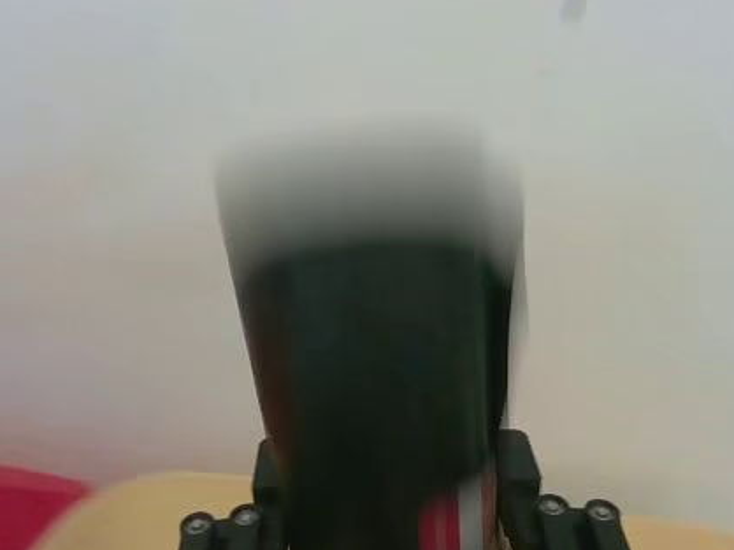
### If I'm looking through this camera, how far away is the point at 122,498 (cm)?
34.6 cm

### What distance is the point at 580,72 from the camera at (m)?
0.331 m

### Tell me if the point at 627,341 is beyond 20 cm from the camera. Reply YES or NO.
YES

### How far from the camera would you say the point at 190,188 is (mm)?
367 mm

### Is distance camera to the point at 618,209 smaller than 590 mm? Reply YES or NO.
YES

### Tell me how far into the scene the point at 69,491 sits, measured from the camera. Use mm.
349 mm

